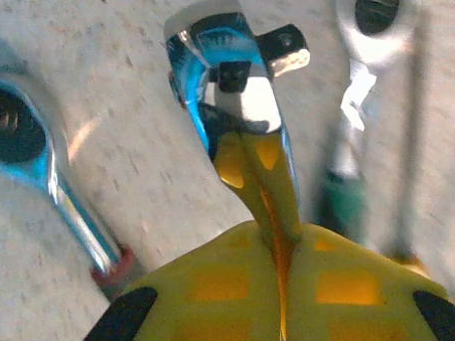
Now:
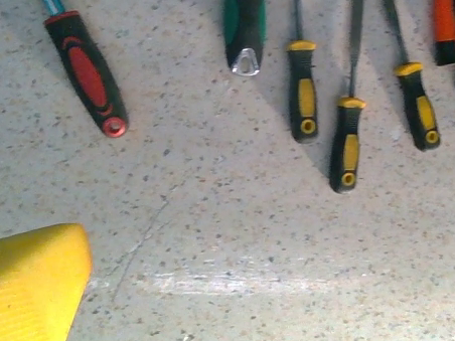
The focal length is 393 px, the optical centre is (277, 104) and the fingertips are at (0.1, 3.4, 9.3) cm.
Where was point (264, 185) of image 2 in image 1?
out of view
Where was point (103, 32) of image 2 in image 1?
[160, 255]
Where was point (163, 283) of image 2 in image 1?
out of view
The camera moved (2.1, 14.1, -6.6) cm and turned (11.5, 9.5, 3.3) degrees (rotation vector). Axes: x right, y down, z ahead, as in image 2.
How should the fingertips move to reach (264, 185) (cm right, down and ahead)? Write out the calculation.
In image 1: out of view, so can't triangulate
Depth by eye ≈ 24.4 cm
Right of the camera = (x − centre x) × depth / focal length = (264 − 277) × 24.4 / 393 = -0.8 cm
Down from the camera = (y − centre y) × depth / focal length = (185 − 104) × 24.4 / 393 = 5.0 cm
From the fingertips = (right, down, depth) − fingertips = (-0.8, 5.0, 24.4) − (0.1, 3.4, 9.3) = (-0.9, 1.6, 15.1) cm
Would closing now pinch that exact spot? no
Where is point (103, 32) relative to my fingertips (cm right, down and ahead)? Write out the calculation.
In image 1: (160, 255)
Lens distortion: small
Without the rotation = (160, 255) rotated by (-11.5, -9.5, -3.3) degrees = (79, 380)
Parallax in y = 380 − 32 = 348 px
Pixels from centre = 380 − 104 = 276 px
Depth = (focal length × move down − pixels from centre × move ahead) / parallax = (393 × 14.1 − 276 × (-6.6)) / 348 = (5541.3 − (-1821.6)) / 348 = 7362.9 / 348 = 21.2 cm
Right of the camera = (x − centre x) × depth / focal length = (103 − 277) × 21.2 / 393 = -9.4 cm
Down from the camera = (y − centre y) × depth / focal length = (32 − 104) × 21.2 / 393 = -3.9 cm
From the fingertips = (right, down, depth) − fingertips = (-9.4, -3.9, 21.2) − (0.1, 3.4, 9.3) = (-9.5, -7.3, 11.9) cm
Would closing now pinch that exact spot? no
